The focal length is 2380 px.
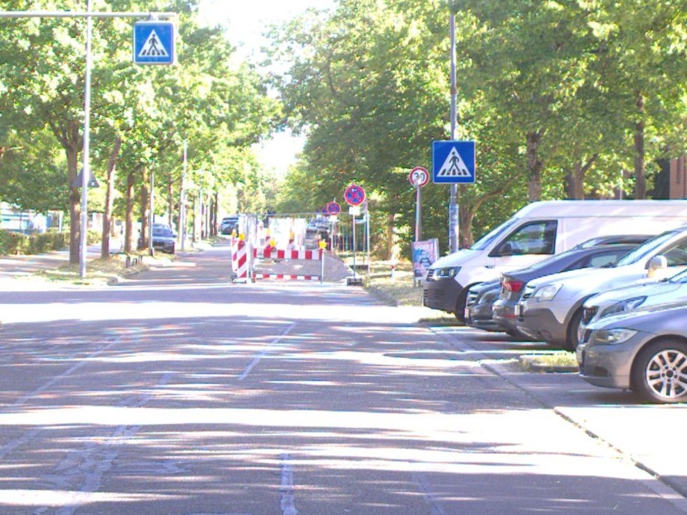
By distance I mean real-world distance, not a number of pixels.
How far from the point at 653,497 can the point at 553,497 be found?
62 cm

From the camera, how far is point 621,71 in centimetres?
5092

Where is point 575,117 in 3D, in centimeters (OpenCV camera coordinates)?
(500, -300, 5142)

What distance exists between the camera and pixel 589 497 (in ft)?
46.1

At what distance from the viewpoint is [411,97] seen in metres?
77.0

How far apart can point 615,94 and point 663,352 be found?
30748 mm

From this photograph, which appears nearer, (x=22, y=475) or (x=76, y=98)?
(x=22, y=475)

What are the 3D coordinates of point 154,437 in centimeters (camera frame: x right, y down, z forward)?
(-141, 133, 1775)

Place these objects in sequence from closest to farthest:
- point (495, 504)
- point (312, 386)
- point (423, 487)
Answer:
point (495, 504), point (423, 487), point (312, 386)

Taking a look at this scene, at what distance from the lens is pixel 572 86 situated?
50557mm

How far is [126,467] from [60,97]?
63135mm

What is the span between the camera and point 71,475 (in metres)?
15.0

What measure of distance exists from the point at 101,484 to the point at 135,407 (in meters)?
6.31

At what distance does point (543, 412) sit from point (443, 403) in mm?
1018

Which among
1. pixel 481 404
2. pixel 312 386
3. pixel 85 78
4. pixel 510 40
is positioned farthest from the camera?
pixel 85 78

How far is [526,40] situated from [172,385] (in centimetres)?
2856

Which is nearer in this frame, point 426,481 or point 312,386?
point 426,481

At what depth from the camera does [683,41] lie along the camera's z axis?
50515 mm

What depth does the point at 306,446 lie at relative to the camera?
16966mm

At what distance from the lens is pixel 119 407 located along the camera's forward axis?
20838mm

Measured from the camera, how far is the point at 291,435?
58.7 feet

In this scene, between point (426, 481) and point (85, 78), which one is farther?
point (85, 78)

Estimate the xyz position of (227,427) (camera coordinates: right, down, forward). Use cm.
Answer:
(-90, 131, 1855)
